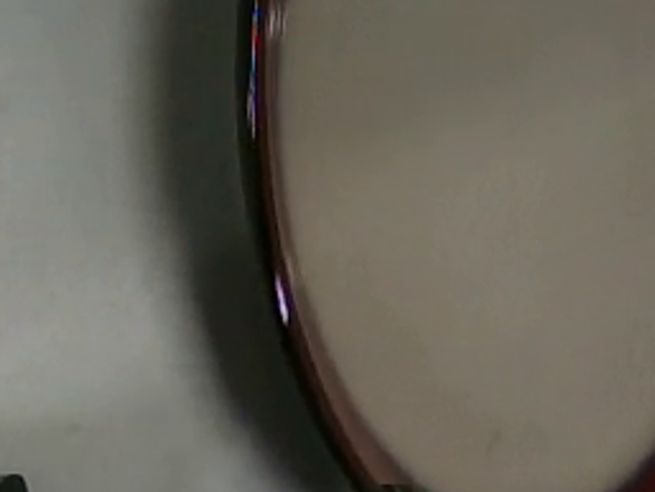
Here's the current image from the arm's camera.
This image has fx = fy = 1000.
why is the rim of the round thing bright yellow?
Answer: it isn't yellow, the rim is a dark reddish brown.
Tell me how far into the scene point 263,118 sits, measured from the camera. I need it in inches.
Answer: About 6.0 inches
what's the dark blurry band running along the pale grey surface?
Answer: it looks like the shadow of the round object next to it.
I need the actual distance from point 126,110 to the dark-red-rimmed cream plate at 531,154, not the on-screen one. I need it in inches.
Answer: About 4.2 inches
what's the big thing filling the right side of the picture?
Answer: looks like a plate or shallow dish
Less than 4 inches between the lens and the dark-red-rimmed cream plate at 531,154?
Answer: Nope
In terms of distance from the camera, does point 197,444 exceed point 536,370?
Answer: Nope
